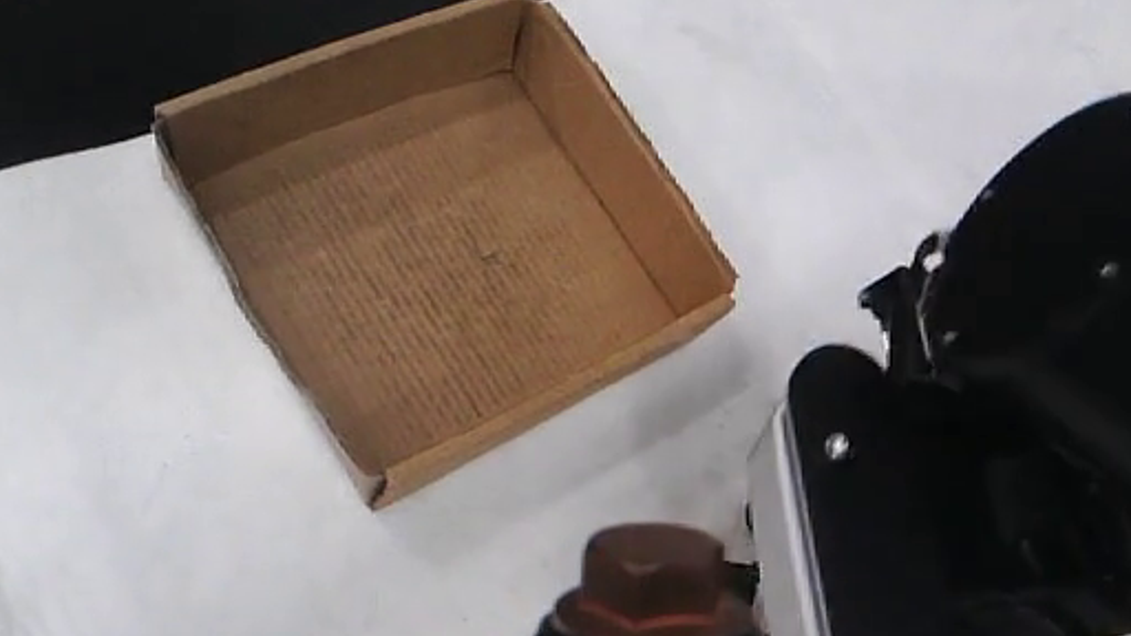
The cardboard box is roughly 6.5 inches across.
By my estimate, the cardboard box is 16.8 inches from the camera.
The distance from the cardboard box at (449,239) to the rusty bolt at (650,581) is 13.4 inches.
